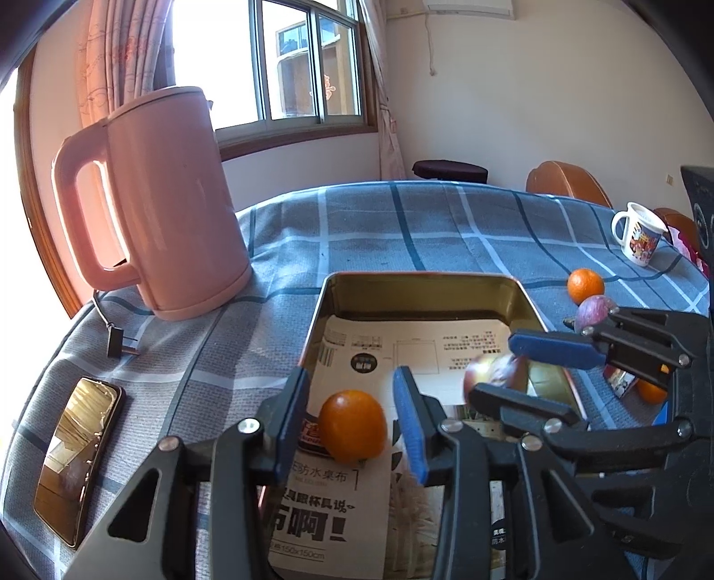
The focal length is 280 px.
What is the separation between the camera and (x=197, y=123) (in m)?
0.189

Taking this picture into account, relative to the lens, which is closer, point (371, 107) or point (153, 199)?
point (153, 199)

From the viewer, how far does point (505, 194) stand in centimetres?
36.0

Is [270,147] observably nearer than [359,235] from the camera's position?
No

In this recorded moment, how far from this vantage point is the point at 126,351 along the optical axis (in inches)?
7.75

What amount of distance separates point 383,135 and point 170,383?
242.9 centimetres

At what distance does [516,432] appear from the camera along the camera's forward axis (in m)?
0.086

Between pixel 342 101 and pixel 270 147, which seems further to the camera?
pixel 342 101

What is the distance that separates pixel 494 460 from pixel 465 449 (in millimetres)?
12

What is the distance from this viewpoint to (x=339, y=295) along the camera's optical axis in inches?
8.40

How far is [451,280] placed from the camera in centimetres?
19.6

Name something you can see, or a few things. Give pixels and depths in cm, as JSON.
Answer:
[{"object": "orange", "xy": [352, 425], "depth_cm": 11.4}, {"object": "tray", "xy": [419, 283], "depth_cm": 20.3}]

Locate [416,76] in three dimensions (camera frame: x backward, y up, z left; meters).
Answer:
(-1.741, 2.045, -0.598)

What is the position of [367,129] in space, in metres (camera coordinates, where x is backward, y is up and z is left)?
(-1.882, 1.428, -0.152)

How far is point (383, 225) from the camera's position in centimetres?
34.3

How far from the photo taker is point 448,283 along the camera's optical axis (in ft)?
0.651

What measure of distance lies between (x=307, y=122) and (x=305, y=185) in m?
0.442

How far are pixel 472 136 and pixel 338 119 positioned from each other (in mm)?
1185
